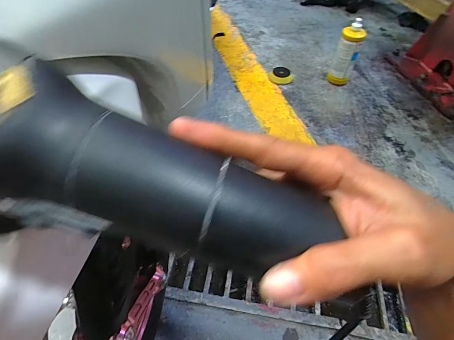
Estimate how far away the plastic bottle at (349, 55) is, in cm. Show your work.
Edge pixels: (361, 17), (333, 84)
Real size ≈ 27.4 cm
Apparent size = √((361 − 333)² + (84 − 17)²) = 73 px
Focal length ≈ 280 px
Distance from the camera = focal length × real size ÷ apparent size = 280 × 27.4 ÷ 73 = 105.1 cm
